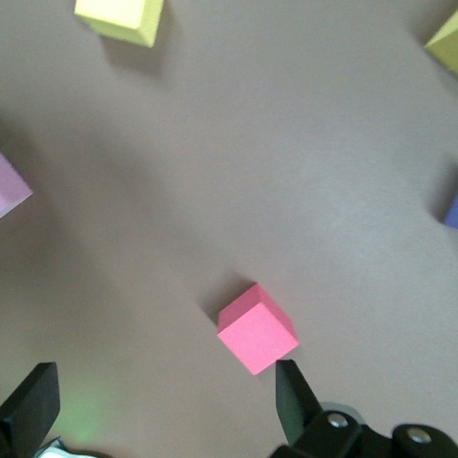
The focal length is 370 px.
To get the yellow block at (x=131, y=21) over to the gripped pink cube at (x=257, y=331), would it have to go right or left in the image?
right

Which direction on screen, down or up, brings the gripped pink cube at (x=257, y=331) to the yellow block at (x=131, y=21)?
up

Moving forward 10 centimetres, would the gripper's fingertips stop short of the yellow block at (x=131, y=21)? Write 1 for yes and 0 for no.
1

